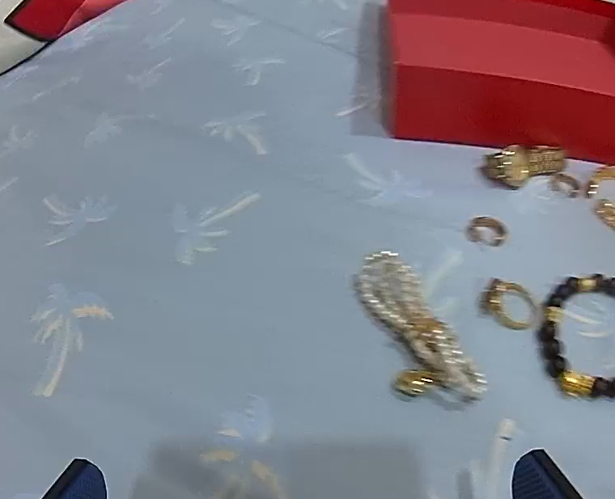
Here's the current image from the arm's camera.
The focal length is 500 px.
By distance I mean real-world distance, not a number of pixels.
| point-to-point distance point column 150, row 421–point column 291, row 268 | 3 inches |
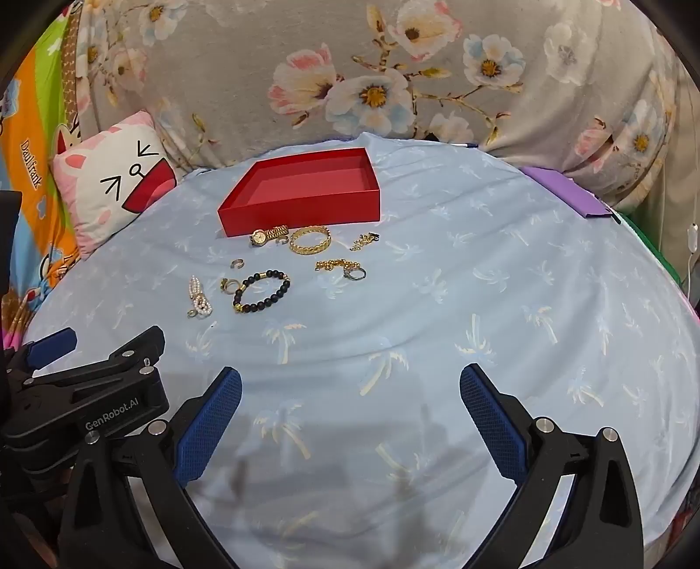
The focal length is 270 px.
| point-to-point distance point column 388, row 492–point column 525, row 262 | 12 inches |
